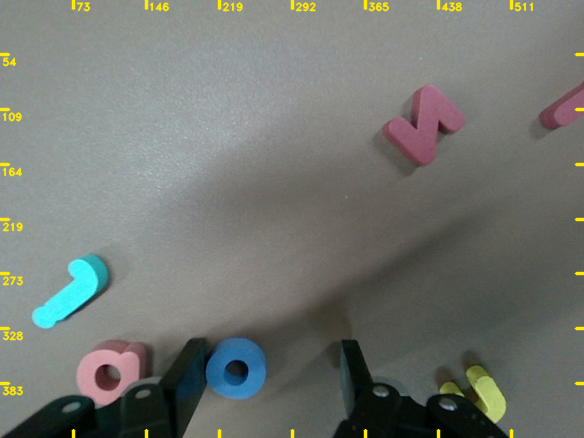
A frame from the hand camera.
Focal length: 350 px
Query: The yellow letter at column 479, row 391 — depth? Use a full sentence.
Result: From the viewpoint of this photo, the yellow letter at column 479, row 391 is 15.5 centimetres away.
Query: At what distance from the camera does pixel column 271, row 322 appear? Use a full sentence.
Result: In camera coordinates, pixel column 271, row 322 has a depth of 15.2 centimetres.
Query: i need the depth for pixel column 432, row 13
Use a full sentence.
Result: Pixel column 432, row 13 is at a depth of 13.7 centimetres.
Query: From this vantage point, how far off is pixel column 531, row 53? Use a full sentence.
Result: By my estimate, pixel column 531, row 53 is 14.1 centimetres from the camera.
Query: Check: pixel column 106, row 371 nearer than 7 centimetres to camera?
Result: No
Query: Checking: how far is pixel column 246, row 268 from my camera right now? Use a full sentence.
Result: The distance from the camera to pixel column 246, row 268 comes out to 14.8 centimetres.
